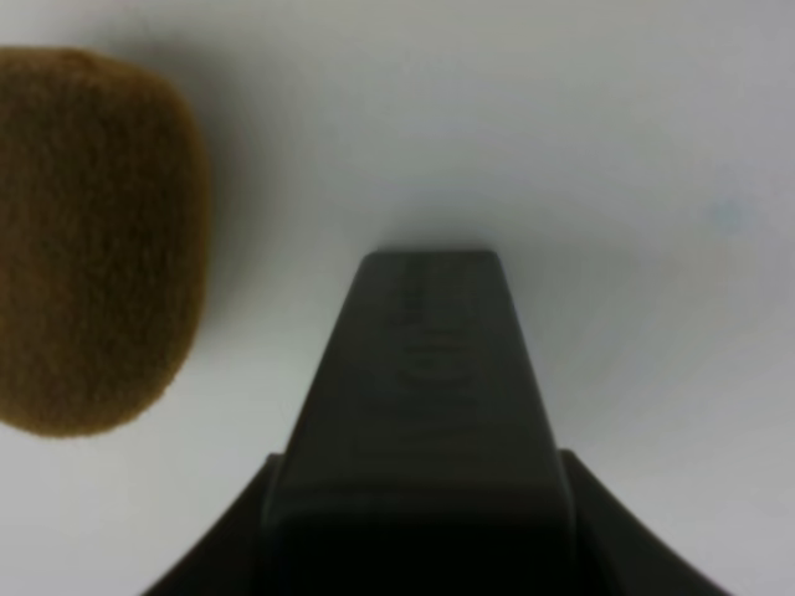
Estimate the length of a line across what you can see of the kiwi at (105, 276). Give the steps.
Real span ≈ 7.1 cm
Endpoints: (105, 57), (105, 431)
Apparent span = 431 - 57 = 374 px
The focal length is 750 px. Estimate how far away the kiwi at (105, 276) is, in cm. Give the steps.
Distance = focal length · real span / apparent span = 750 · 7.1 / 374 = 14.2 cm
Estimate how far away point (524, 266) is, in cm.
18.7
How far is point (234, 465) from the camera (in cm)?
20.2
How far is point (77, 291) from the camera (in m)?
0.135
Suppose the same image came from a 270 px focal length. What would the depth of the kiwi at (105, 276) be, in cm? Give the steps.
Distance = focal length · real span / apparent span = 270 · 7.1 / 374 = 5.1 cm
